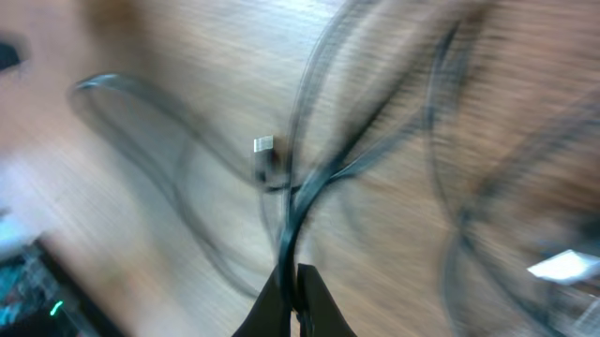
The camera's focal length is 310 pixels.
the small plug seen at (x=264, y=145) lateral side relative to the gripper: Left
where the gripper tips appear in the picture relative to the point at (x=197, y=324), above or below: Above
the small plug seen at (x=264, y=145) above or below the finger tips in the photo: Above
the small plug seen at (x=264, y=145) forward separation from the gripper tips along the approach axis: 3 inches
